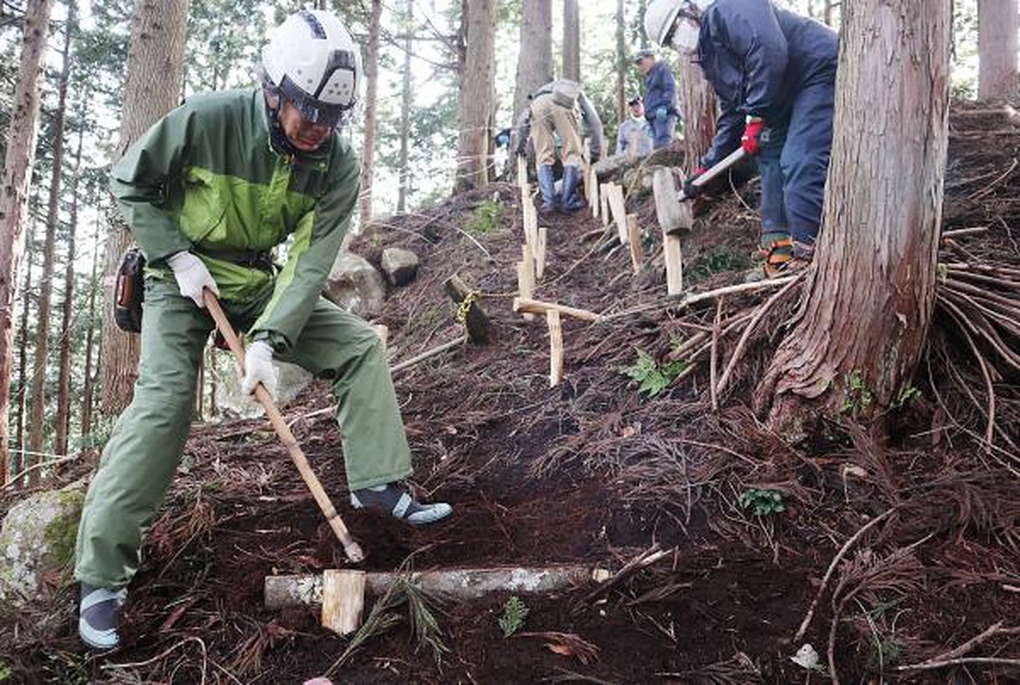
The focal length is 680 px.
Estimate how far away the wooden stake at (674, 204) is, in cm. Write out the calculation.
Edge pixels: (666, 166), (677, 234)
Actual size ≈ 42.5 cm
Size in pixels = sqrt((677 - 666)^2 + (234 - 166)^2) = 69 px
Distance from the camera = focal length * actual size / size in pixels = 680 * 42.5 / 69 = 418.8 cm
